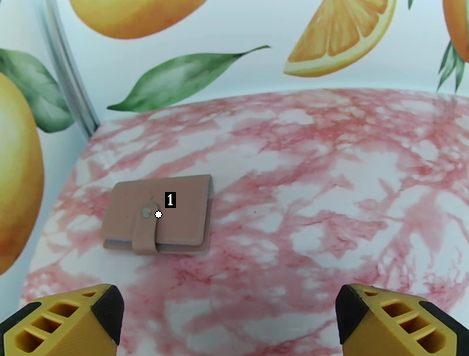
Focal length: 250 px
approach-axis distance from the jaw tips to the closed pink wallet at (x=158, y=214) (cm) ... 11.6
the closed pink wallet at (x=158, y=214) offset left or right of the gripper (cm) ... left 6.3
